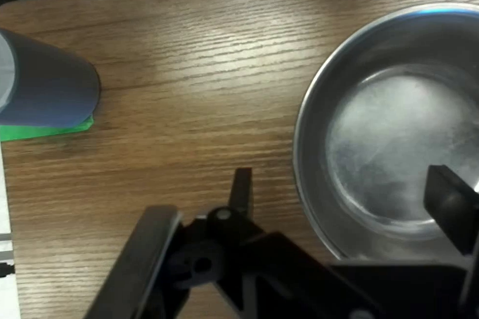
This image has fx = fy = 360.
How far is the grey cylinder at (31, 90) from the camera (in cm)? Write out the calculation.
Actual size ≈ 4.2 cm
Opposite edges: (30, 126), (34, 40)
Size in pixels = √((34 - 30)² + (126 - 40)²) = 86 px
Depth = focal length × actual size / size in pixels = 360 × 4.2 / 86 = 17.6 cm
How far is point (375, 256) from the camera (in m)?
0.168
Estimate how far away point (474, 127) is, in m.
0.187
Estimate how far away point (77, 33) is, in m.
0.211
